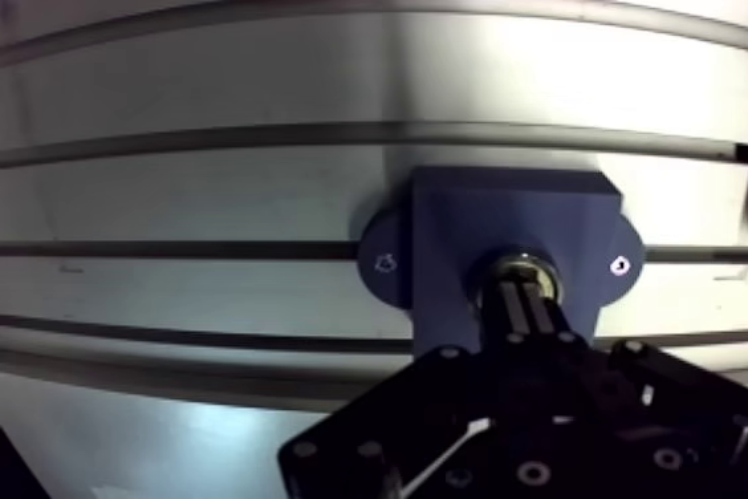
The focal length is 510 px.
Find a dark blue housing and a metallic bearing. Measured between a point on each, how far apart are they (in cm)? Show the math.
Dark blue housing: at (515, 213), depth ≈ 17.6 cm
Metallic bearing: at (552, 280), depth ≈ 18.0 cm
Offset across the image ≈ 2.8 cm
Depth offset = 18.0 - 17.6 = 0.4 cm
Straight-line distance = sqrt(offset across the image^2 + depth offset^2) = sqrt(2.8^2 + 0.4^2) = 2.8 cm
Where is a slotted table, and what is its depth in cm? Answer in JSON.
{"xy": [199, 173], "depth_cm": 19.2}
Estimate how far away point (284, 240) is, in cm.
21.6
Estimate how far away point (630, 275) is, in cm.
20.3
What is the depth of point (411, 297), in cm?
20.5
